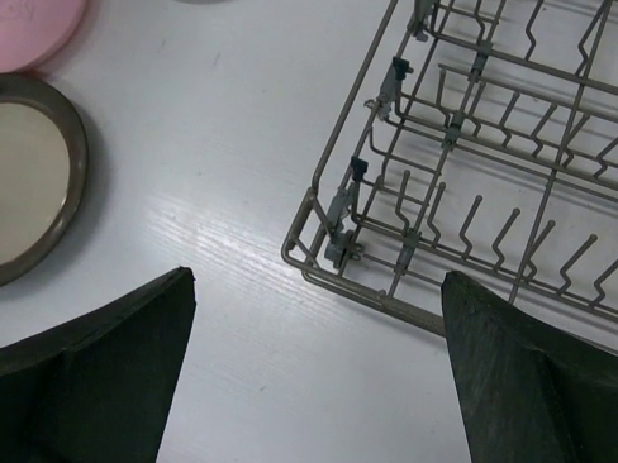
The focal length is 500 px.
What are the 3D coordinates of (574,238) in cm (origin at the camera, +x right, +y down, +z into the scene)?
(22.8, 0.6, 41.4)

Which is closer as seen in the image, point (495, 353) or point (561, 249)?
point (495, 353)

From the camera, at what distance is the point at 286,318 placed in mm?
443

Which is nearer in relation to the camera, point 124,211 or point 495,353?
point 495,353

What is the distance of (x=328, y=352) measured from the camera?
1.413 ft

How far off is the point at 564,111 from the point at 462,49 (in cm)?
11.2

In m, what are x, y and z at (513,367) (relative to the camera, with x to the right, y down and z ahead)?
(0.037, 0.024, 0.088)

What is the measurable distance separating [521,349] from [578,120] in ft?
1.339

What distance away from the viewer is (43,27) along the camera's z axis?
547 mm

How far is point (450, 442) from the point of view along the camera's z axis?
400 mm

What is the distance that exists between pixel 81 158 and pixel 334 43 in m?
0.269

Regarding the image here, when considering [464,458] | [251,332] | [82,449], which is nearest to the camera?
[82,449]

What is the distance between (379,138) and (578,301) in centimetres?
22.4

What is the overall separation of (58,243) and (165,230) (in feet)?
0.354

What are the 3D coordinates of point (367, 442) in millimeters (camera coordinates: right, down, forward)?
(49, 174, 411)

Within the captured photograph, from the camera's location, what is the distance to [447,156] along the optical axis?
1.472 ft

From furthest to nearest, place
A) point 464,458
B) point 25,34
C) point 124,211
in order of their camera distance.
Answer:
point 25,34
point 124,211
point 464,458

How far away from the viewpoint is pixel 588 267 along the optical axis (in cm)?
40.7

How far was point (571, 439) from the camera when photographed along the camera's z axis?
0.218 feet

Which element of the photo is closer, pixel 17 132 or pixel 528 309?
pixel 528 309

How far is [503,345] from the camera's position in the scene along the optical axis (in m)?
0.093

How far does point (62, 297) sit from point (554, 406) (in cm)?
49.1

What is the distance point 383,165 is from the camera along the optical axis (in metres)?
0.444
